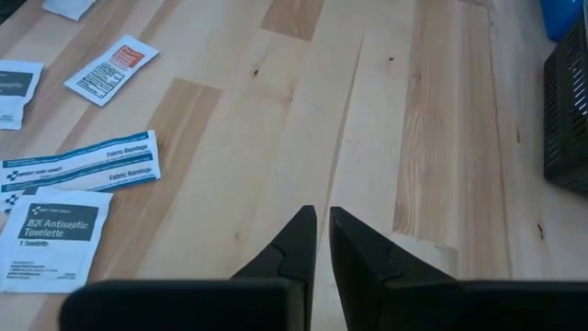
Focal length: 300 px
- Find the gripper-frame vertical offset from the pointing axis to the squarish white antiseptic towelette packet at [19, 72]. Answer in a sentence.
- The squarish white antiseptic towelette packet at [19, 72] is 4.5cm up.
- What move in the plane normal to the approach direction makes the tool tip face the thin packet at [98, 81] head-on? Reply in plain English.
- 15.3cm to the left and 3.8cm up to line up with the thin packet at [98, 81].
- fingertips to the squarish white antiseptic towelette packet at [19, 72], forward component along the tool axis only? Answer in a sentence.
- It's 12.5cm.
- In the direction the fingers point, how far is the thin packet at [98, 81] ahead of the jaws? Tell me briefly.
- Something like 12.7cm.
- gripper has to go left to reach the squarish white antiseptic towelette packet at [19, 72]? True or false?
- True
